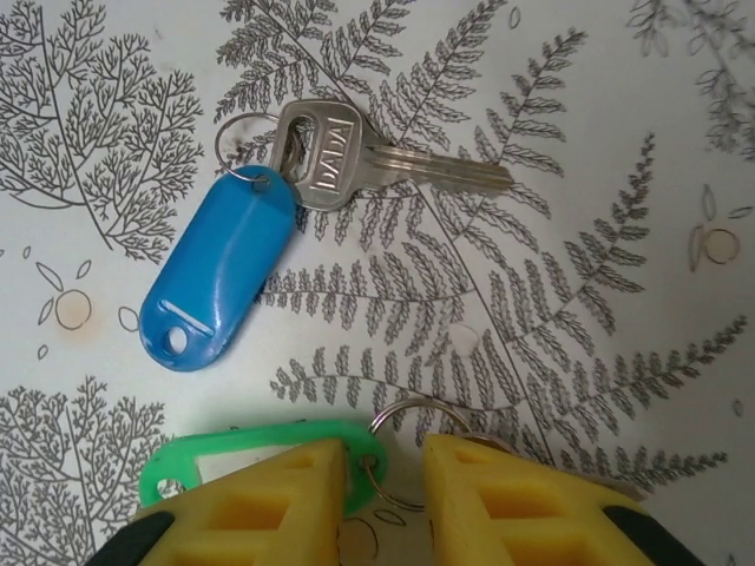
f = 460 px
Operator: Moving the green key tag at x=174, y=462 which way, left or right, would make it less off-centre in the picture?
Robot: Right
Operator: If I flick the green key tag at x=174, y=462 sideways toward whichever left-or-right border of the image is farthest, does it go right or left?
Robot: Right
